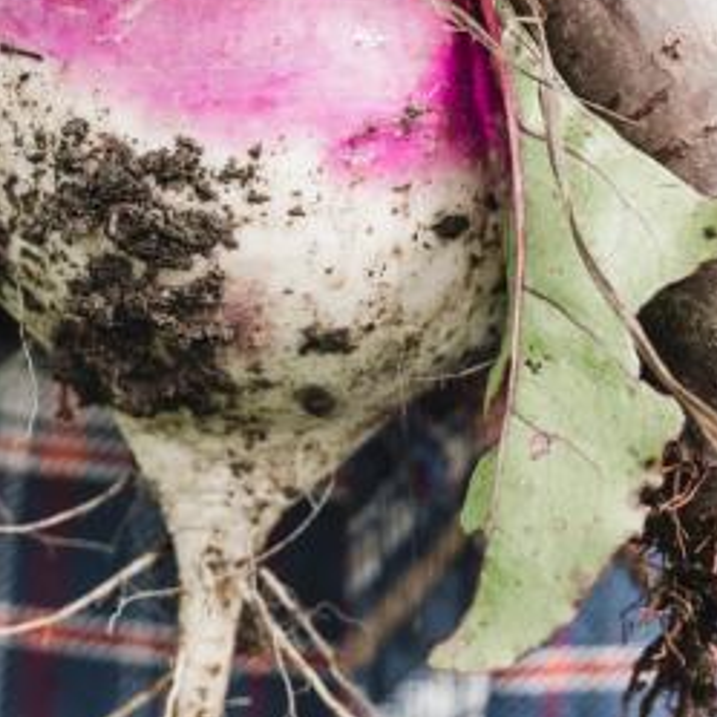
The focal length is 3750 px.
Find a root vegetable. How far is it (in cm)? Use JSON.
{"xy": [208, 220], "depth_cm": 75.9}
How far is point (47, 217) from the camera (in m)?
0.767
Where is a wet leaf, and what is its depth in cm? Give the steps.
Position in the image: (571, 367)
Edge pixels: (508, 666), (611, 131)
Apparent size = √((611 - 508)² + (666 - 131)²) = 545 px
Actual size ≈ 10.9 cm
Distance from the camera = focal length · actual size / apparent size = 3750 · 10.9 / 545 = 75.0 cm
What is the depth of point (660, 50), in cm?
78.1
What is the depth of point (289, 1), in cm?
76.5
